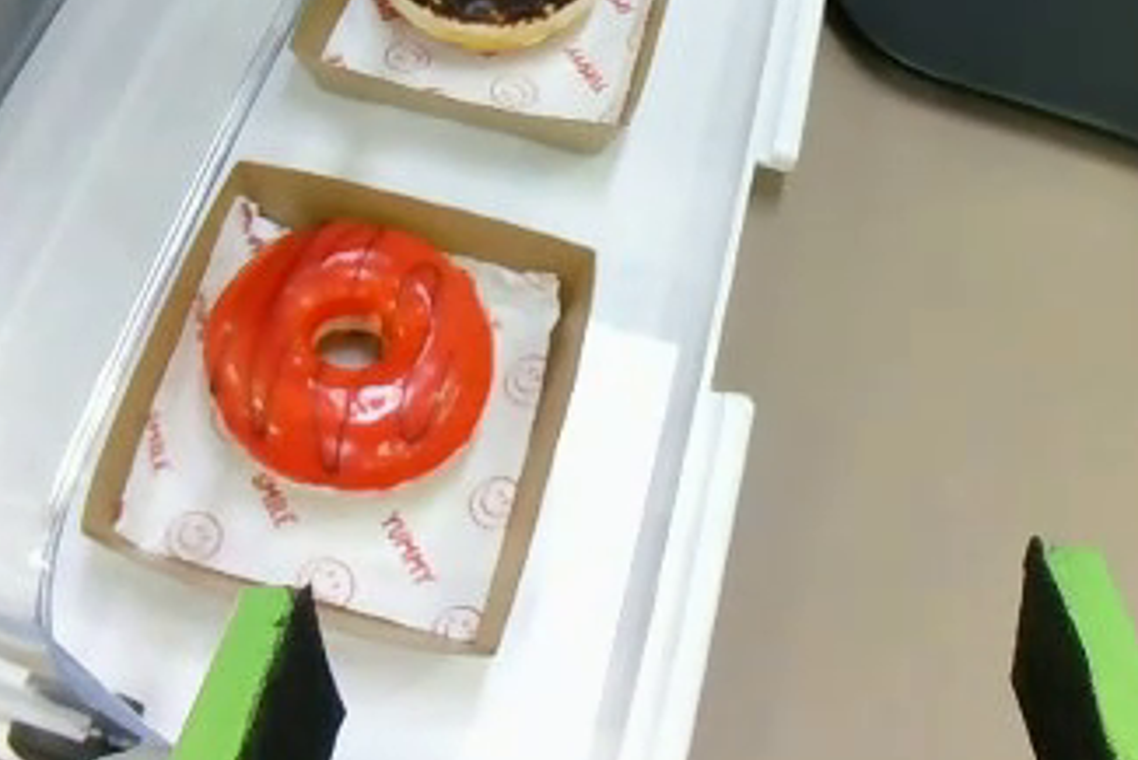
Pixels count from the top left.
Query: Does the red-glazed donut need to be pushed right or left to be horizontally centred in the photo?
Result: Right
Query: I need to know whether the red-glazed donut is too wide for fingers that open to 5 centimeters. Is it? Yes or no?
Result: Yes
